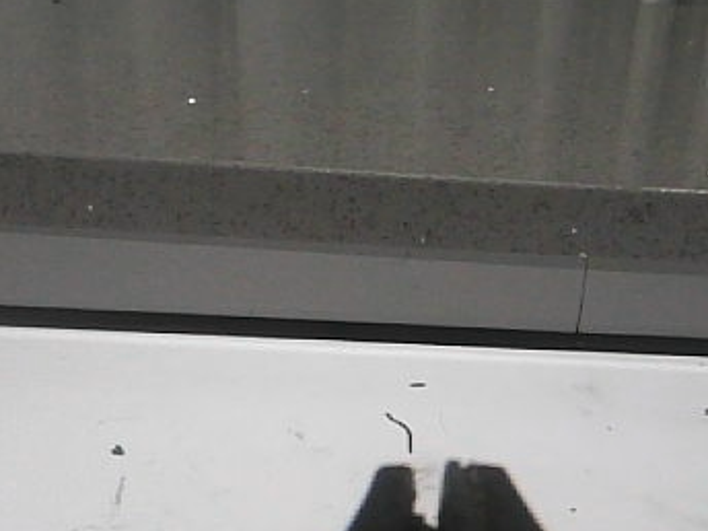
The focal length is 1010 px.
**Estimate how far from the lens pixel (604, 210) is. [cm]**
It's 51.0 cm away.

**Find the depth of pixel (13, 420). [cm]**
I'd estimate 46.8 cm.

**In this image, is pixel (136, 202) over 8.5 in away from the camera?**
yes

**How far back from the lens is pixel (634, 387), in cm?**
It's roughly 50.7 cm from the lens.

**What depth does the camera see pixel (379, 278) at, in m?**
Depth: 0.538 m.

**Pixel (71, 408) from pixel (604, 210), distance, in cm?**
Straight line: 27.6 cm.

